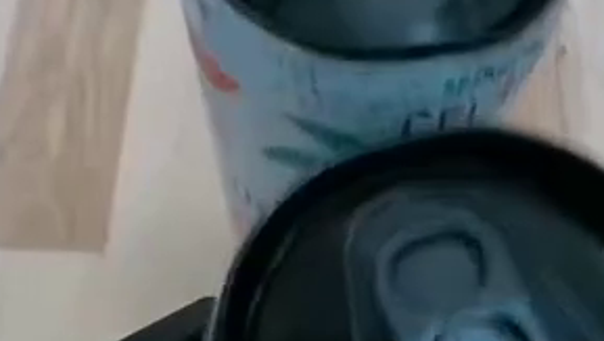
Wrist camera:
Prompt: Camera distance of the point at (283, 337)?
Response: About 3.1 inches.

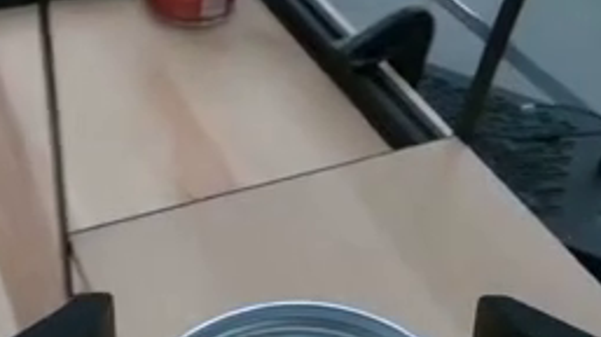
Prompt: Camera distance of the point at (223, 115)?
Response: About 17.4 inches.

